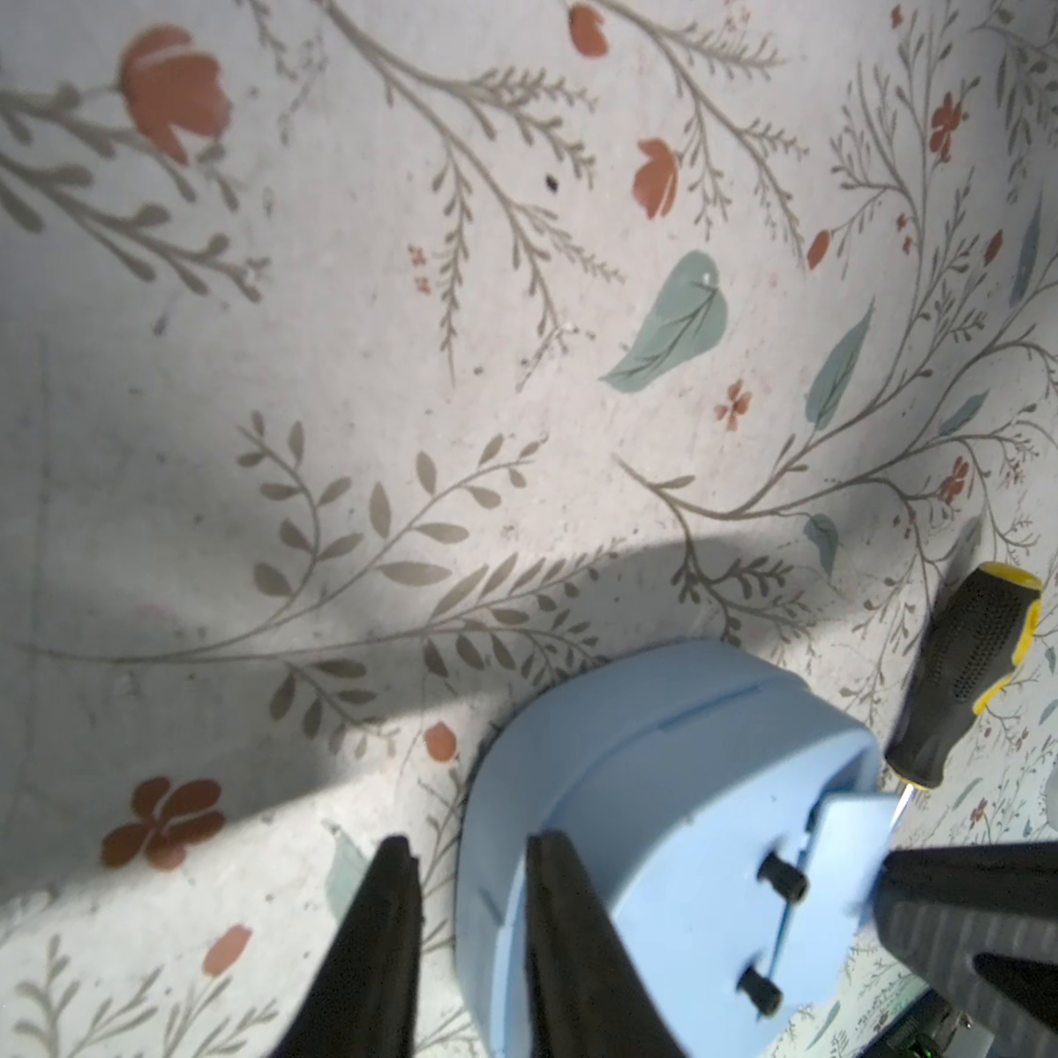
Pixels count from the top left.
how long is the screwdriver at pixel [975, 651] actually, not in the image
Roughly is fine.
It comes to about 8 cm.
